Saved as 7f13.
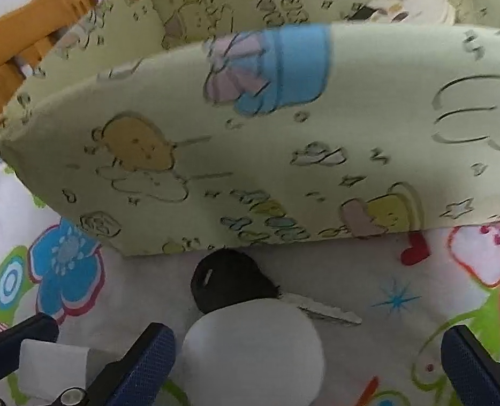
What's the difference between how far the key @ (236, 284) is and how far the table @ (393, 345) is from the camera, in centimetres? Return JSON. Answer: {"result_cm": 2.8}
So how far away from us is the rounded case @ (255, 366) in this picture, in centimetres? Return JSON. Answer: {"result_cm": 10.5}
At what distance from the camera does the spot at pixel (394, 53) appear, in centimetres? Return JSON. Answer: {"result_cm": 6.1}
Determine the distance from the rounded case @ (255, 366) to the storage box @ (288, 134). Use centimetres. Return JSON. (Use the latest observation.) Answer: {"result_cm": 7.8}
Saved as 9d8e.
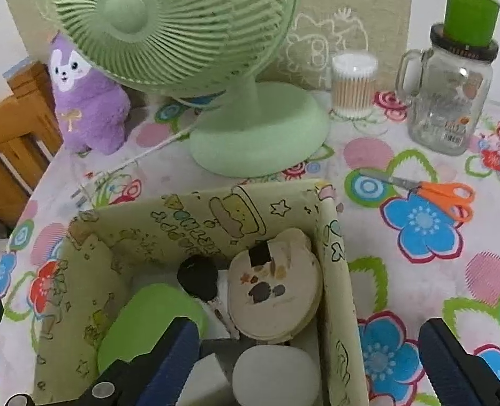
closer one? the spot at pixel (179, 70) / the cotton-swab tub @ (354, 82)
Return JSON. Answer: {"result": "spot at pixel (179, 70)"}
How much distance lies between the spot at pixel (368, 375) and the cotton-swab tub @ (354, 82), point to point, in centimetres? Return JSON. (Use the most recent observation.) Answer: {"result_cm": 31.0}
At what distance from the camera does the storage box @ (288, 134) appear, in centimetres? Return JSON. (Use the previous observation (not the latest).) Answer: {"result_cm": 8.4}
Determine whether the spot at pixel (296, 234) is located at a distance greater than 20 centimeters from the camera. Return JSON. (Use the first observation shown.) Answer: {"result": false}
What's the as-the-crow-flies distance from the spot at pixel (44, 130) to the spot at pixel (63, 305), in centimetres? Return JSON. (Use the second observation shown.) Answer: {"result_cm": 45.7}
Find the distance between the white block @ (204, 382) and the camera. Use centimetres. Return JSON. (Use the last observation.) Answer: {"result_cm": 18.8}
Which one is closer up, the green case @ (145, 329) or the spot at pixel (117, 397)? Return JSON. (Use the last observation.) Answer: {"result": "spot at pixel (117, 397)"}
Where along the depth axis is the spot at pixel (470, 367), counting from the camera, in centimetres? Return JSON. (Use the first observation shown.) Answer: {"result_cm": 7.3}
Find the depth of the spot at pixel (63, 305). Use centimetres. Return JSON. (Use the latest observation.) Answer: {"result_cm": 19.8}
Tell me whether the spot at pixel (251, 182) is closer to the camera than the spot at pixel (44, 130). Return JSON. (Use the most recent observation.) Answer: {"result": true}
